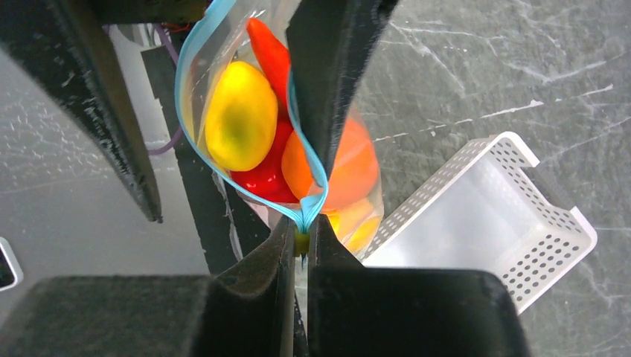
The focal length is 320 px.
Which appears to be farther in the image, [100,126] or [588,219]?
[588,219]

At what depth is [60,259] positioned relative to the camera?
471 millimetres

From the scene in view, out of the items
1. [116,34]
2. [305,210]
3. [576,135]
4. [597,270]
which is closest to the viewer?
[305,210]

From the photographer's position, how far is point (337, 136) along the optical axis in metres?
0.133

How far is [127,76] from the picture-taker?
441mm

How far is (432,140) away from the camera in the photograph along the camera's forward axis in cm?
48.3

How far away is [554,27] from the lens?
1.549 ft

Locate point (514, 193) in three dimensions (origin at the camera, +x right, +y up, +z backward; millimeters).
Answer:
(301, -26, -500)

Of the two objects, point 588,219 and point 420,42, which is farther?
point 588,219

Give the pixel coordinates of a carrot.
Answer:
[271, 52]

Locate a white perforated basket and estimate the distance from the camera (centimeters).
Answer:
(506,216), 50.4 centimeters

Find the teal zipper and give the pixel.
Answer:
[181,103]

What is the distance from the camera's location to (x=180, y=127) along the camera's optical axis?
447 mm

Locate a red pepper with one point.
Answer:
(261, 174)

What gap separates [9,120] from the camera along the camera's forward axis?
0.442 meters

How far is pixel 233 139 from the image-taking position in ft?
0.704

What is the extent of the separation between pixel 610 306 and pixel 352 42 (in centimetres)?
69.8

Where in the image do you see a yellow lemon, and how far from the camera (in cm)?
[239,115], 21.3 cm

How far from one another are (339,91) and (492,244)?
1.611 feet

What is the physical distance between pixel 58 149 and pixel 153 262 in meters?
0.208

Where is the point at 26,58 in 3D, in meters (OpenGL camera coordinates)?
(-0.068, 0.028, -0.074)

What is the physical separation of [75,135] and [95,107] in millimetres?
462
